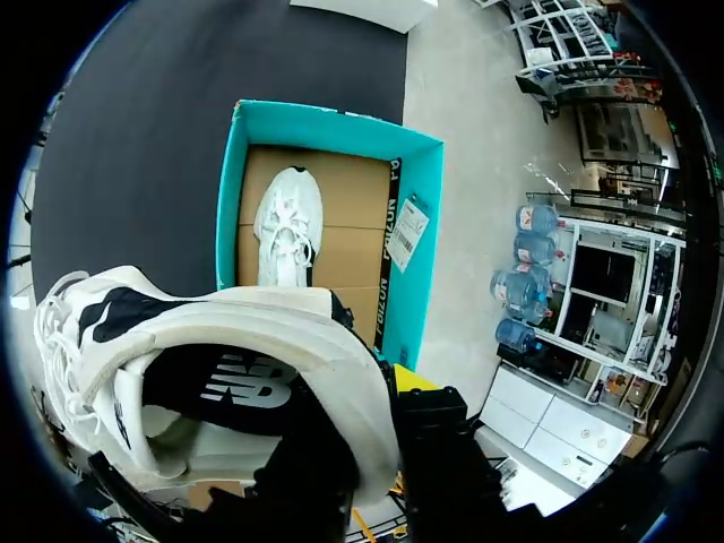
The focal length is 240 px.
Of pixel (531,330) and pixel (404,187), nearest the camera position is pixel (404,187).
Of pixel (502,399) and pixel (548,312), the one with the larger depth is pixel (502,399).
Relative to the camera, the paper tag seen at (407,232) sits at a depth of 1.3 feet.
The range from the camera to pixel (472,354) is 6.7 feet.
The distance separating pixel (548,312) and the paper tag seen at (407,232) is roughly 7.0 feet.
